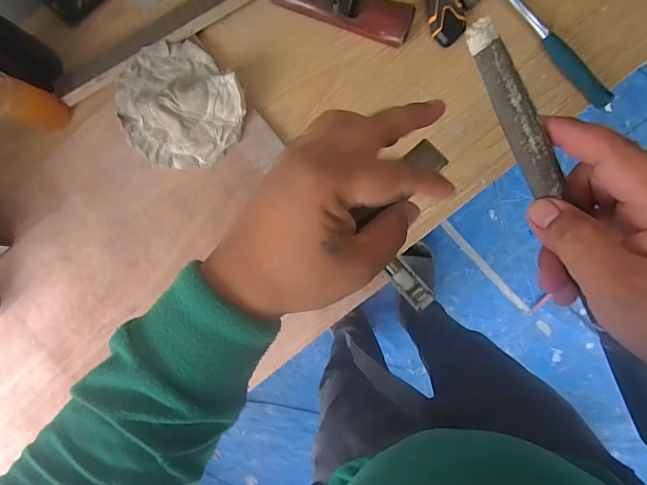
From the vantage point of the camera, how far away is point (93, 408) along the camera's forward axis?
0.607ft

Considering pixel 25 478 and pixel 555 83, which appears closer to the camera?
pixel 25 478

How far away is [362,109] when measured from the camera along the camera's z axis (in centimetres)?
55.0

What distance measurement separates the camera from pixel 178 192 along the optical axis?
0.53m

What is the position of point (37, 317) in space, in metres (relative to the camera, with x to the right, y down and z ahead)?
(-0.425, 0.111, 0.536)

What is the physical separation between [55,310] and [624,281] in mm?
643

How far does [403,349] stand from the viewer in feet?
4.09

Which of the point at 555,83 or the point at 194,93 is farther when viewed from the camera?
the point at 555,83

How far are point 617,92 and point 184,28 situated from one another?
1.30 m

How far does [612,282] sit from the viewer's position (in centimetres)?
18.7

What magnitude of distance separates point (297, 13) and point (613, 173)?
476mm

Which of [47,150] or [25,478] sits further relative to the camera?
[47,150]

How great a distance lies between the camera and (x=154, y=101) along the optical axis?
0.49 m

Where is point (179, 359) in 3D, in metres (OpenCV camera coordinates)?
(-0.072, 0.058, 0.186)

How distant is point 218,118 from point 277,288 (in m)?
0.40

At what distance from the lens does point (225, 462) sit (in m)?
1.28

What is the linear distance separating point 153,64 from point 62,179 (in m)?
0.21

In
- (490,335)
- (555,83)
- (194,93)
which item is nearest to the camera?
(194,93)

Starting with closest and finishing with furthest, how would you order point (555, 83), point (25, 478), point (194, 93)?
point (25, 478), point (194, 93), point (555, 83)

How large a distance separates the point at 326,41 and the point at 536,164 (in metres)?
0.42

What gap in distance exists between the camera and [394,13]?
51.4cm

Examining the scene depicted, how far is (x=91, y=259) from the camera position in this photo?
536 mm

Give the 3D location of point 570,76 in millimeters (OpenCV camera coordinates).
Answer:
(344, -234, 552)
